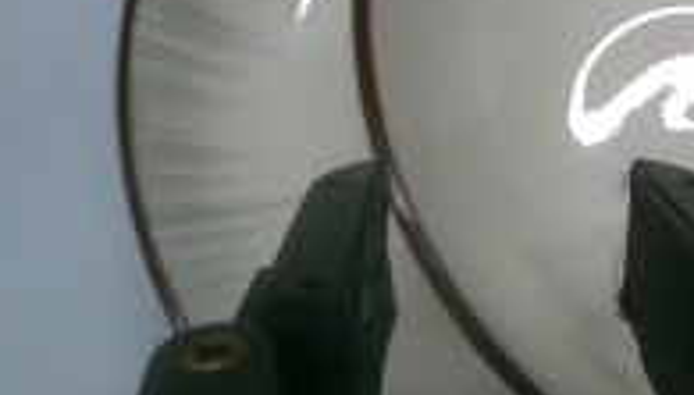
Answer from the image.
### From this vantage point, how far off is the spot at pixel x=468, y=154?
0.132 m.

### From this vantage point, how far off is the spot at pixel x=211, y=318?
0.121 m.

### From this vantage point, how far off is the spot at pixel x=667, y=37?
0.138 m.

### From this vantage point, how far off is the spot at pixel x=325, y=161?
0.145 m.

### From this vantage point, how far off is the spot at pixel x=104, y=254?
0.152 m.

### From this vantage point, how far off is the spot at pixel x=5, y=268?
0.154 m.

